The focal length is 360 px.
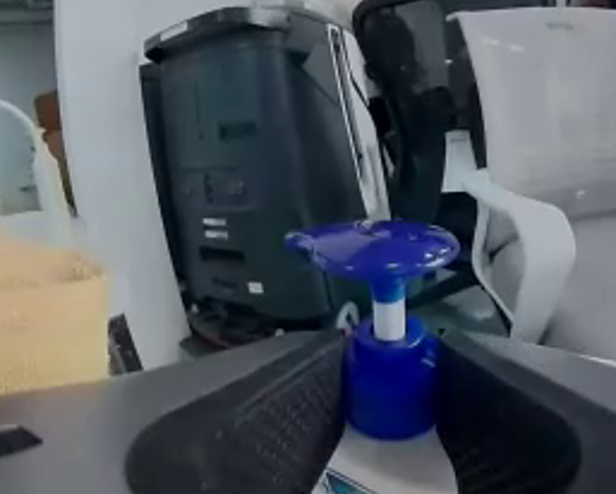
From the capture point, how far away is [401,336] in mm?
106

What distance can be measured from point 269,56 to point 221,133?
0.25 meters

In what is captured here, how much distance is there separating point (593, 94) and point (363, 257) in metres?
0.71

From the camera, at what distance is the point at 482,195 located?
0.40 metres

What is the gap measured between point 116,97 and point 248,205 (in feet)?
1.82

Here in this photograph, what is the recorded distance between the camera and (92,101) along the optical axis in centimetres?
100.6

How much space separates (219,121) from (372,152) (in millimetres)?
542

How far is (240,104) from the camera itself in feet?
3.05

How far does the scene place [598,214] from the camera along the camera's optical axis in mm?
570

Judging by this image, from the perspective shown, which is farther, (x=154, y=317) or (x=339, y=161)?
(x=154, y=317)

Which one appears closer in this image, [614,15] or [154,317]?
[614,15]

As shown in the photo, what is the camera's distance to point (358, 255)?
9.7 cm

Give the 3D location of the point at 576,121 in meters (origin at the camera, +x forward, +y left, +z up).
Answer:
(0.514, -0.486, 0.211)

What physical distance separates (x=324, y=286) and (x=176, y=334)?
24.16 inches

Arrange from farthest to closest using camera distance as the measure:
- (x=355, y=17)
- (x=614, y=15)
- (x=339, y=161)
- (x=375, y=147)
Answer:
(x=375, y=147), (x=339, y=161), (x=355, y=17), (x=614, y=15)

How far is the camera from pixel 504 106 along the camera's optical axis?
1.701ft

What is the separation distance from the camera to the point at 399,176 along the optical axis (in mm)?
992

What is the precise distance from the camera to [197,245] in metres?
1.20

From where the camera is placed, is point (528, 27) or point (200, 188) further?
point (200, 188)

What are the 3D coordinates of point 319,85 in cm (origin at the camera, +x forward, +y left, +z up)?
(97.7, -2.2, 46.1)

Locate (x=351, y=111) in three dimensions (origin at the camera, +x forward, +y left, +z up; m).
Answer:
(1.117, -0.132, 0.437)

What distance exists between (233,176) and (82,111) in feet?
1.70

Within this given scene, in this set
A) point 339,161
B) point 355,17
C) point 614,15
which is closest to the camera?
point 614,15
